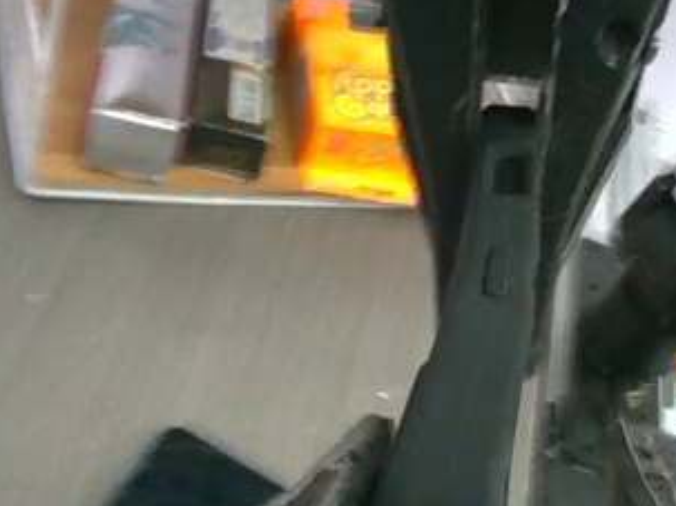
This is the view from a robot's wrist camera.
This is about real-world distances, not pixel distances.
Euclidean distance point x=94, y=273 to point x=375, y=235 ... 18.2 centimetres
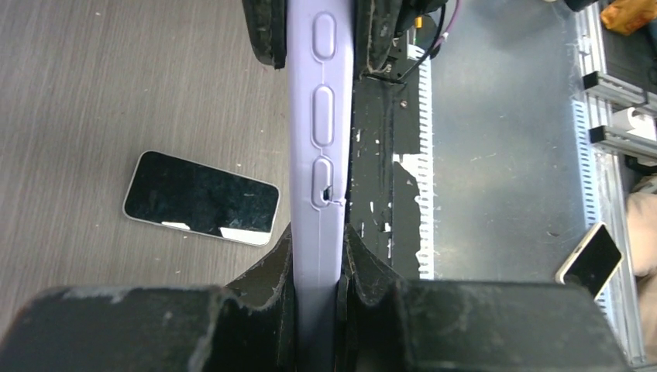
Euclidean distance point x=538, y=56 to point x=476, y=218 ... 36.2 centimetres
